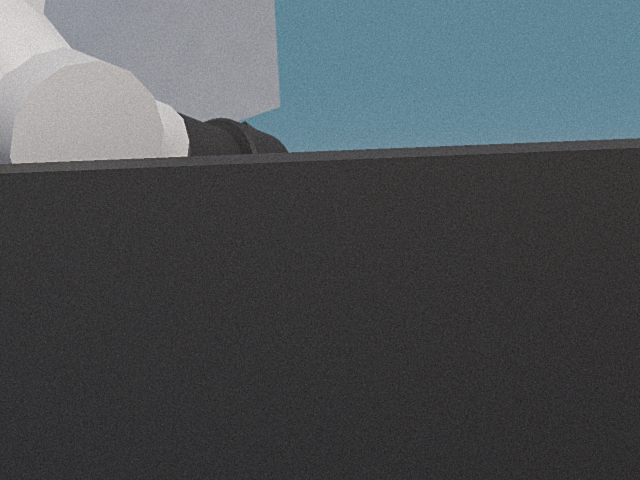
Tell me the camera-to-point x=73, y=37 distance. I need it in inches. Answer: 252.5 inches
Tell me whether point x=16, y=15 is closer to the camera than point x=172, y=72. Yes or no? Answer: Yes
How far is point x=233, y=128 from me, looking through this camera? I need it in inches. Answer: 50.7 inches
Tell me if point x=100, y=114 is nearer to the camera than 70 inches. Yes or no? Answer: Yes
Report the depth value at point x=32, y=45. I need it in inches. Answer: 46.8 inches
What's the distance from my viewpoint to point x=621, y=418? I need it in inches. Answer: 44.6 inches
